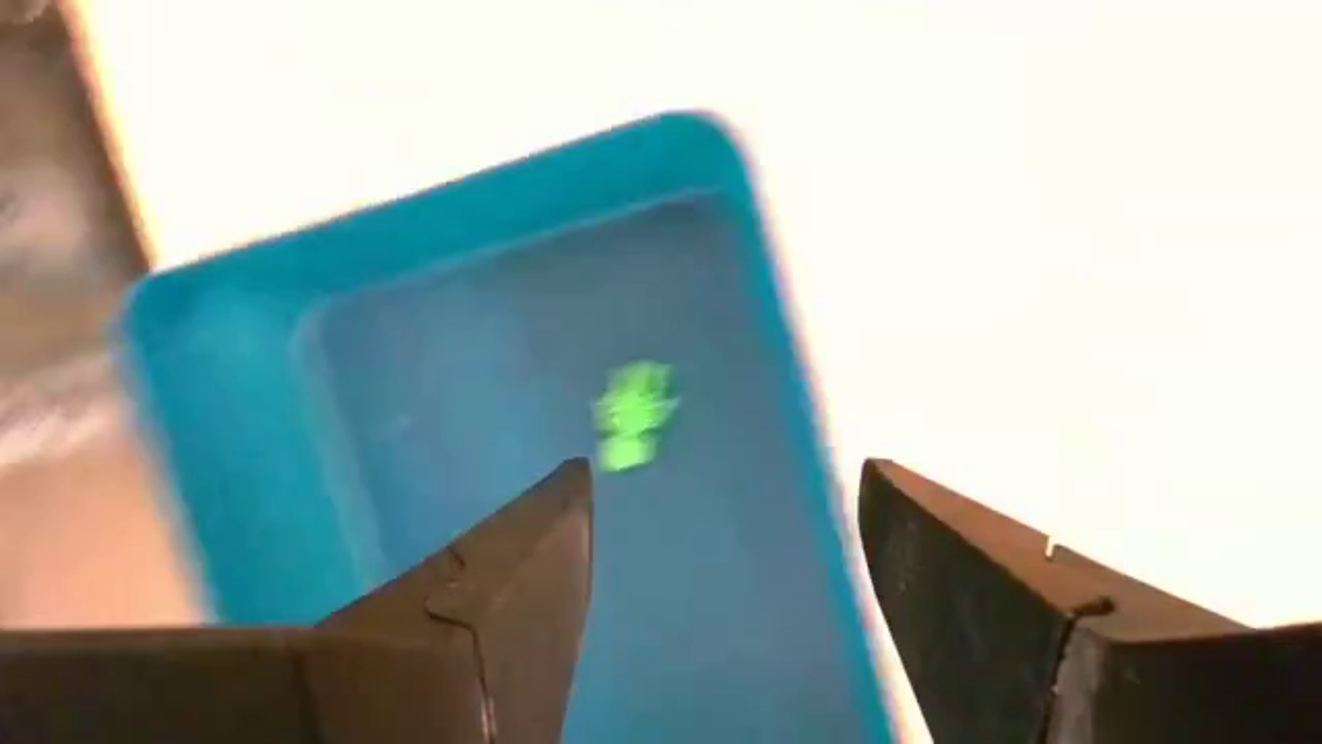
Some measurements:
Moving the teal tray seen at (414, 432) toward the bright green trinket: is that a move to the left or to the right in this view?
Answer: right
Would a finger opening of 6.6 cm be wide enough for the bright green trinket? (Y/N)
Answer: Y.
